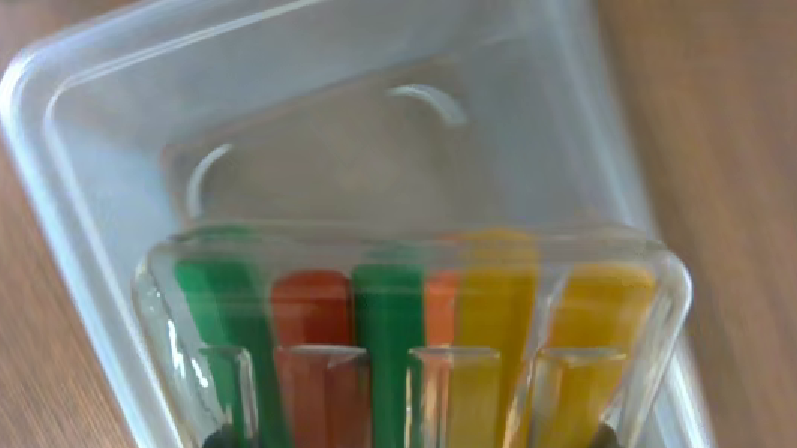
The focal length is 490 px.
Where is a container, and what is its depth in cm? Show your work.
Pixel: (394, 117)
Endpoints: (64, 275), (598, 41)
Span in the image = √((598 - 64)² + (275 - 41)²) = 583 px
Real span ≈ 31.4 cm
Depth = focal length × real span / span in the image = 490 × 31.4 / 583 = 26.4 cm
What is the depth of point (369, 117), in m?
0.260
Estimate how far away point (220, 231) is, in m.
0.251
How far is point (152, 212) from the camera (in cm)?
24.6
